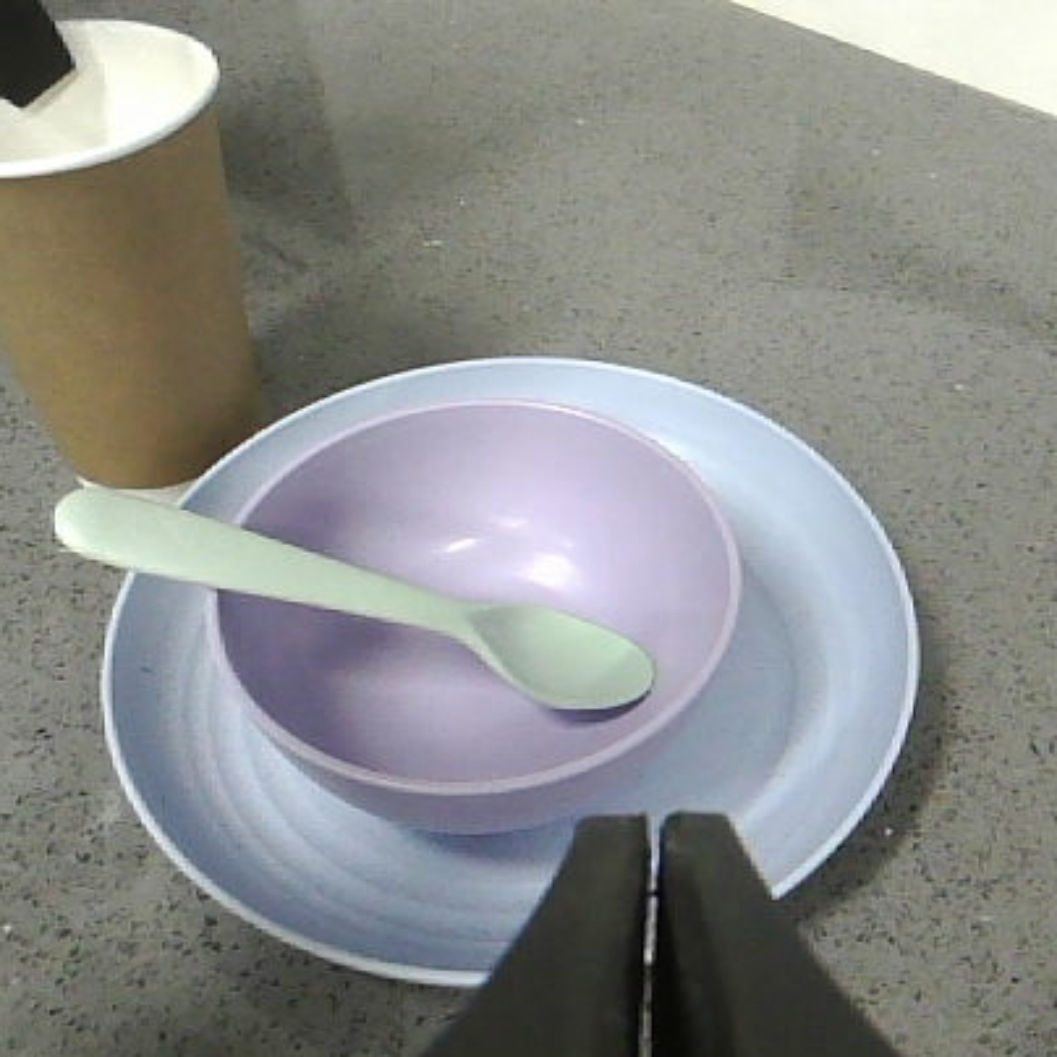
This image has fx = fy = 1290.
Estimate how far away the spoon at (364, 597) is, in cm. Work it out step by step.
True span ≈ 15.7 cm
Edge pixels: (61, 500), (647, 688)
Apparent span = √((647 - 61)² + (688 - 500)²) = 615 px
Depth = focal length × true span / apparent span = 1290 × 15.7 / 615 = 32.9 cm
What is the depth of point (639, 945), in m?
0.093
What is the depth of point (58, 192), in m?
0.326
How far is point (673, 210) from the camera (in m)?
0.569
